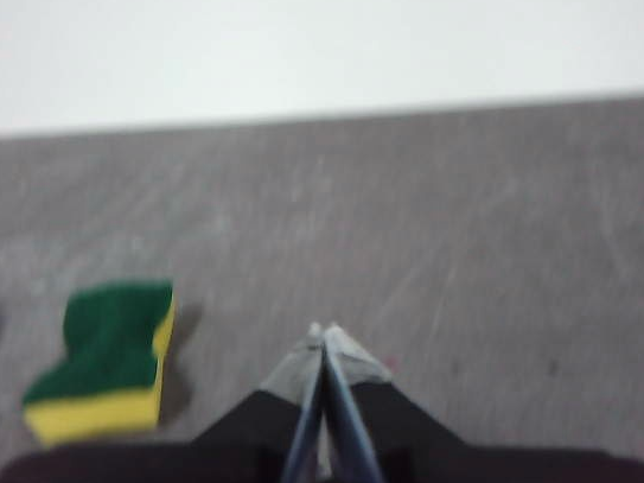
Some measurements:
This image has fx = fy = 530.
Pixel (299, 242) is how far from the camera? Use a full sentence. The depth of pixel (299, 242) is 45.7 cm.
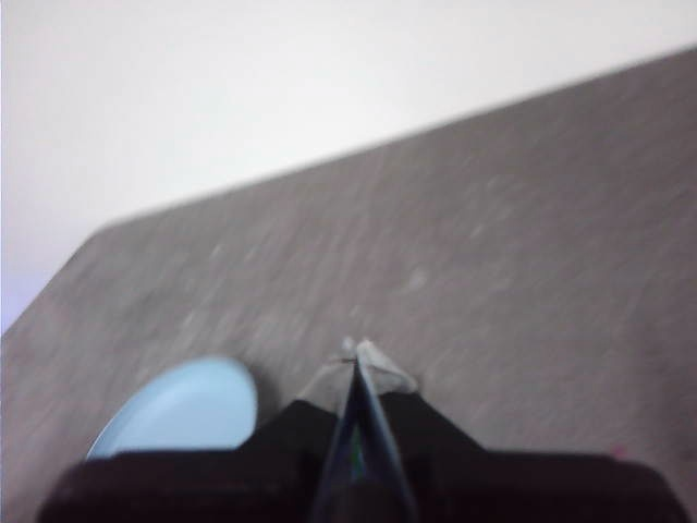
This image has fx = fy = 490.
Pixel (148, 442) is how far from the camera? Use a full sentence. The depth of pixel (148, 442) is 49.7 cm.
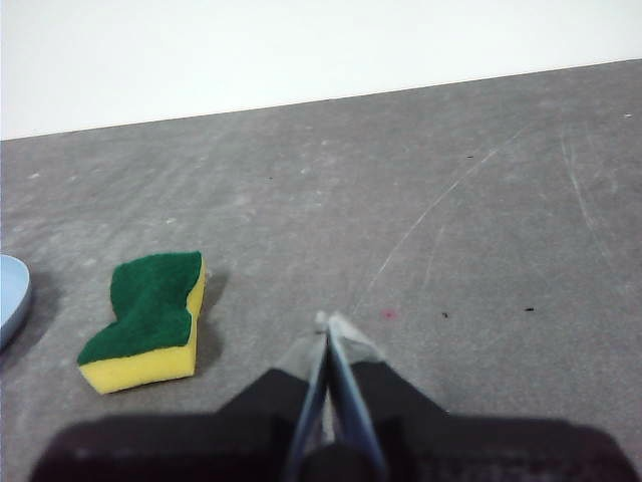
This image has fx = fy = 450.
Pixel (74, 253) is how far from the camera? Use a full sentence. The depth of pixel (74, 253) is 44.9 cm.
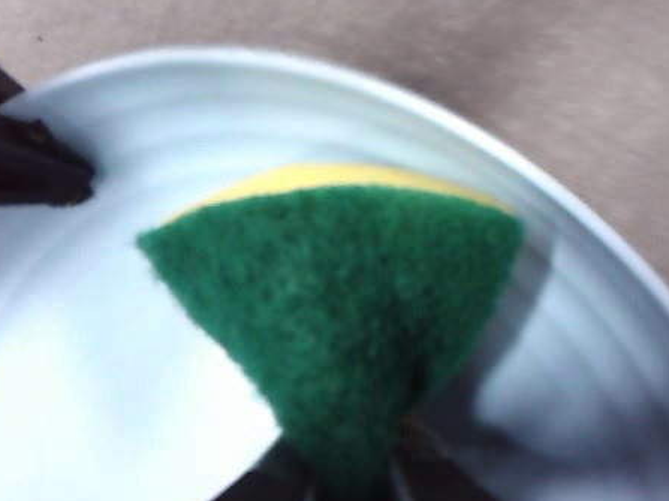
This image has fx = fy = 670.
Pixel (331, 163) is how far from the camera? Use a full sentence. The depth of pixel (331, 163) is 13.9 cm.
